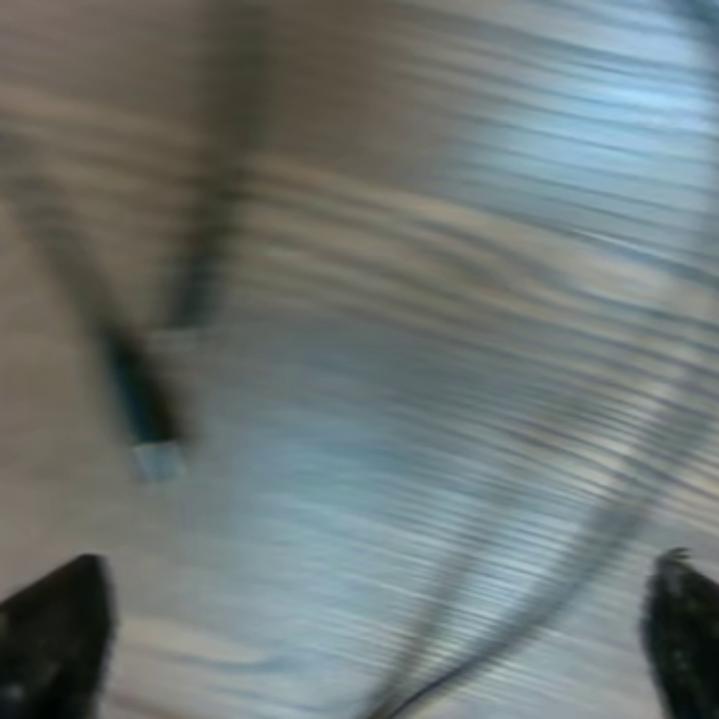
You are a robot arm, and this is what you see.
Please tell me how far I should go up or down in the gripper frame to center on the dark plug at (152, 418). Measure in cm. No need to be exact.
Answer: Down 3 cm
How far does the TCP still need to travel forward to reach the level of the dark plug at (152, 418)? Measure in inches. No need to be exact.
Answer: 4 in
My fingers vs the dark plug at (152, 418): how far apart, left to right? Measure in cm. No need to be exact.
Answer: Left 7 cm
